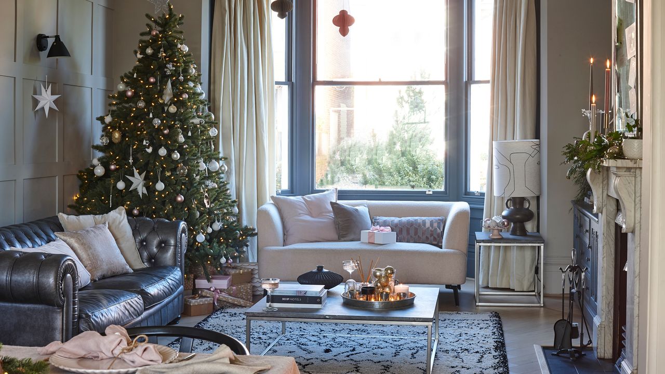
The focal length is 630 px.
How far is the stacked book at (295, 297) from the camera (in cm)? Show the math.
Edges: (270, 294), (326, 296)
Physical span ~ 32.9 cm
Apparent span = sqrt((326 - 270)**2 + (296 - 294)**2) = 56 px
Distance from the camera = focal length * physical span / apparent span = 630 * 32.9 / 56 = 370.1 cm
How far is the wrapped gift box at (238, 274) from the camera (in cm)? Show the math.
Edges: (226, 273), (253, 273)
Physical span ~ 23.1 cm
Apparent span = 253 - 226 = 27 px
Distance from the camera = focal length * physical span / apparent span = 630 * 23.1 / 27 = 539.0 cm
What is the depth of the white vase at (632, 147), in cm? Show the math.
Edges: (632, 138), (632, 159)
Physical span ~ 10.1 cm
Apparent span = 159 - 138 = 21 px
Distance from the camera = focal length * physical span / apparent span = 630 * 10.1 / 21 = 303.0 cm
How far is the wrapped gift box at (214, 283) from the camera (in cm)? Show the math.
Edges: (194, 282), (231, 282)
Physical span ~ 30.7 cm
Apparent span = 231 - 194 = 37 px
Distance from the camera = focal length * physical span / apparent span = 630 * 30.7 / 37 = 522.7 cm
